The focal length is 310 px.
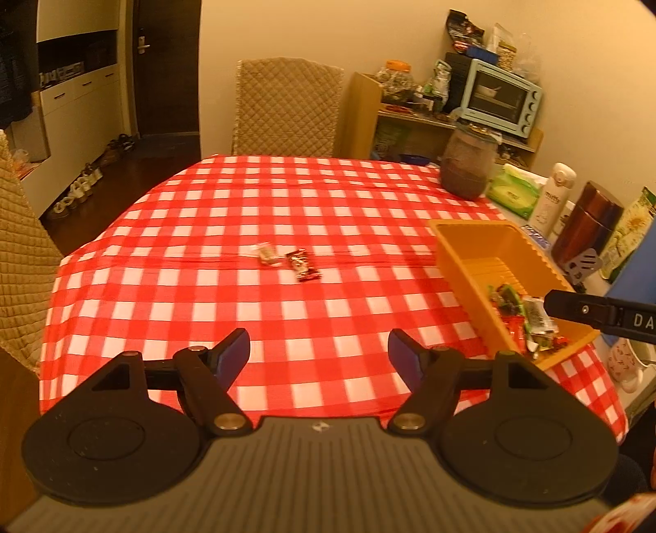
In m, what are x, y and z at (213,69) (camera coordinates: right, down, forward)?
(-0.487, -0.871, 1.158)

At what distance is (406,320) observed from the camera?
37.3 cm

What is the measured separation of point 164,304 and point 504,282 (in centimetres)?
51.6

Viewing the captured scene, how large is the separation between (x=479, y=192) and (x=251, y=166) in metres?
0.53

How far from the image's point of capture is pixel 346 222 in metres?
0.52

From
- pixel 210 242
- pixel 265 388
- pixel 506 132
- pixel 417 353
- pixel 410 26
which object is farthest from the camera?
pixel 506 132

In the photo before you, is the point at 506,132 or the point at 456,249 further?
the point at 506,132

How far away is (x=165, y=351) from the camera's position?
0.29 metres

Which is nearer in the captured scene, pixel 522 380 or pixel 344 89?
pixel 522 380

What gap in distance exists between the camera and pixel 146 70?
7.341ft

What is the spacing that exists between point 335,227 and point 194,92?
9.108 ft

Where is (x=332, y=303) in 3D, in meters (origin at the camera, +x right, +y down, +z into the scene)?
(0.017, 0.056, 0.380)

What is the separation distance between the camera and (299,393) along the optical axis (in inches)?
11.22

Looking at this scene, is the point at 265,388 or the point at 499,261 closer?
the point at 265,388

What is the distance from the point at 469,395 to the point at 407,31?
1.50 meters

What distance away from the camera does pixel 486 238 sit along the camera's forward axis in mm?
473

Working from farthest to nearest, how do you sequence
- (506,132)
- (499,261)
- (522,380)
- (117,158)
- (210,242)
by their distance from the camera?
(117,158), (506,132), (499,261), (210,242), (522,380)

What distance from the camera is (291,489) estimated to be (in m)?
0.04

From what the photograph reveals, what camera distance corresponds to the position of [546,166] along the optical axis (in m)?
1.13

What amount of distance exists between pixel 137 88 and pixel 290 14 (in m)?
2.24

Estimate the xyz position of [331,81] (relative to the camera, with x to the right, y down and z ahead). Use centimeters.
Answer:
(4.9, -71.6, 109.4)

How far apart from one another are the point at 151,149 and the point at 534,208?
9.680ft

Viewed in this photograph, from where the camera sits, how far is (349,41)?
44.77 inches
